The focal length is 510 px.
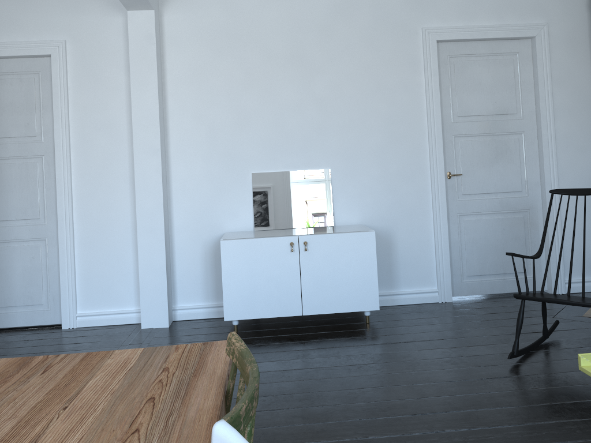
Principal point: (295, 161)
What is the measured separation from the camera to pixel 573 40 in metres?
4.69

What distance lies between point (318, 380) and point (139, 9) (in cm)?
319

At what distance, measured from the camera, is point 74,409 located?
3.68ft

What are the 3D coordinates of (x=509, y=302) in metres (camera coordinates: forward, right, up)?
(4.40, 1.86, -1.23)

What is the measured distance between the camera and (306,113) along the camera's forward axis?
4.52 metres

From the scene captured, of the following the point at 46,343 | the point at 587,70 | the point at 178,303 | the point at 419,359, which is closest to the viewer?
the point at 419,359

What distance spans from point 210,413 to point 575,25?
4.91m

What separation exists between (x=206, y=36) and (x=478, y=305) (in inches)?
131

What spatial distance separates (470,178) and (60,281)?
3.72m

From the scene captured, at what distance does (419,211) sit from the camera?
14.9ft

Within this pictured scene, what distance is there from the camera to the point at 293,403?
2679 mm

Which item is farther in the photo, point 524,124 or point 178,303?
point 524,124

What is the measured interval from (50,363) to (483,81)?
426 cm

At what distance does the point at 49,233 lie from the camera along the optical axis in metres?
4.41

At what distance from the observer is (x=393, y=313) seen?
4256mm

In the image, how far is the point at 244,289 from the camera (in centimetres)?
389

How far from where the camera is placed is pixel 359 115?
4551mm

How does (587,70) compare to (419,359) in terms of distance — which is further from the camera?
(587,70)

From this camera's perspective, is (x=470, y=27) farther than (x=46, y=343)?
Yes

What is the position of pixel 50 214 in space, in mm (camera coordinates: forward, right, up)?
(4414, -2128, -469)

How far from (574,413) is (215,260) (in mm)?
2877

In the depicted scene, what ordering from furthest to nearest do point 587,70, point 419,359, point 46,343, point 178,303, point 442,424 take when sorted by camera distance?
point 587,70 → point 178,303 → point 46,343 → point 419,359 → point 442,424

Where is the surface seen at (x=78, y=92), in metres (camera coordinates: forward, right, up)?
(4.41, -1.88, 0.59)
